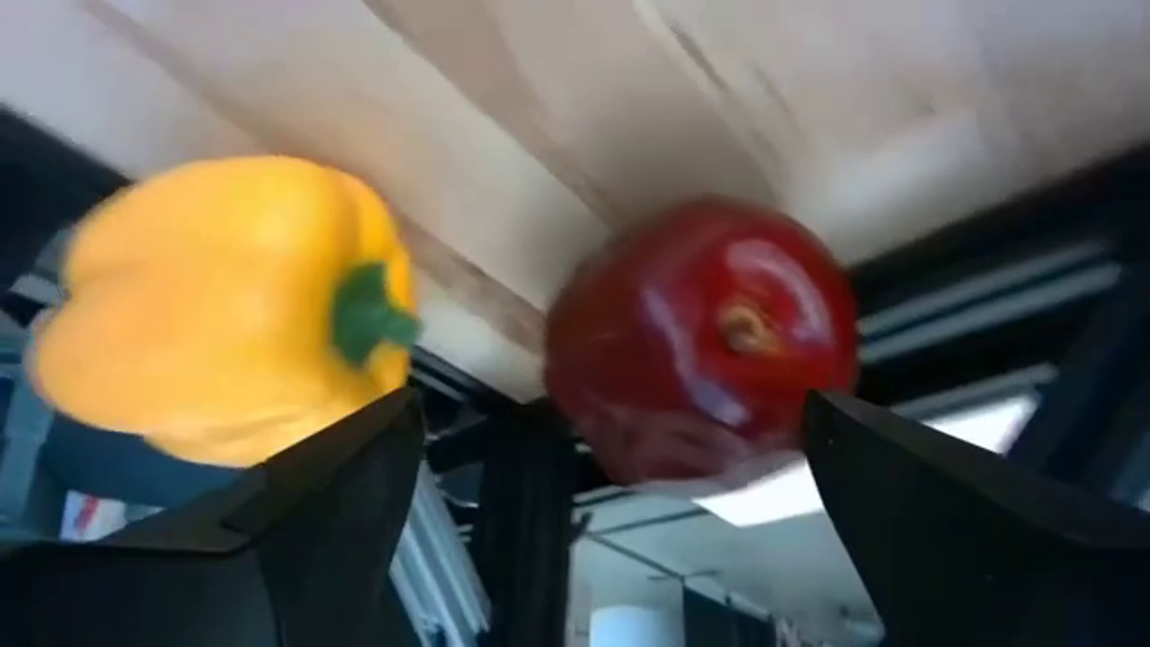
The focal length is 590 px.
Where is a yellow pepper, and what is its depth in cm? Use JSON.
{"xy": [218, 308], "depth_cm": 12.7}
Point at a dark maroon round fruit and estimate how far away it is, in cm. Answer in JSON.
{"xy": [703, 342], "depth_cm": 13.2}
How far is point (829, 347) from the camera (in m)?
0.14
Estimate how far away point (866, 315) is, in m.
0.19
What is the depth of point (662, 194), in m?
0.18
